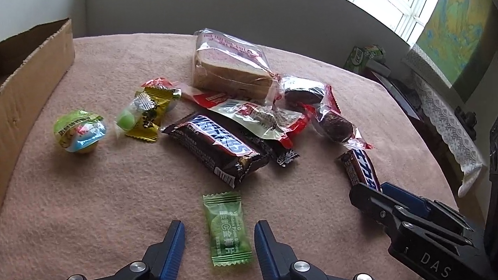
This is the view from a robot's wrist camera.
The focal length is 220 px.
Tell which is farther away: the small green candy packet @ (230, 246) or the red-edged packet @ (327, 120).
the red-edged packet
For the small green candy packet @ (230, 246), is its width over 1 centimeter? Return a boolean.
true
